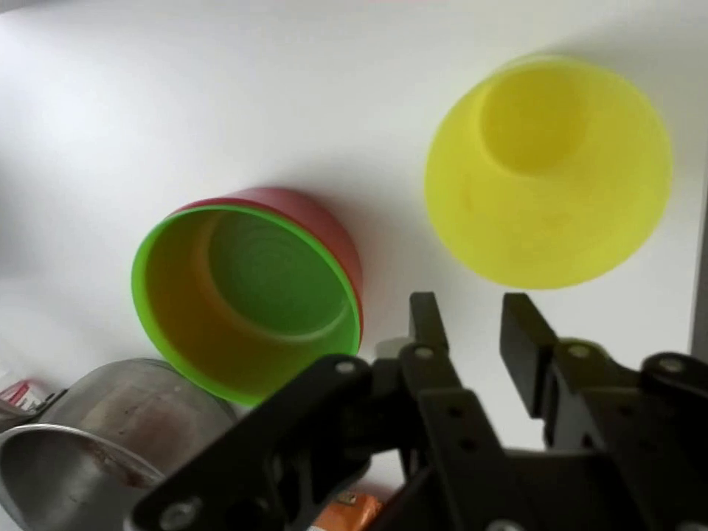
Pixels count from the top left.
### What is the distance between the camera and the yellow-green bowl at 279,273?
31.1cm

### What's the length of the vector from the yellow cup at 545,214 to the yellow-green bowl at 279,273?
14.8cm

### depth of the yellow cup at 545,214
24.6cm

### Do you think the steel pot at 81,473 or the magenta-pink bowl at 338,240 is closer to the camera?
The magenta-pink bowl

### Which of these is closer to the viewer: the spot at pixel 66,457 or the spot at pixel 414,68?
The spot at pixel 414,68

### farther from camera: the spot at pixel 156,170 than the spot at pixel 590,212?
Yes

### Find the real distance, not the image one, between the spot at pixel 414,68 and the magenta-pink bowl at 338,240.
8.7cm

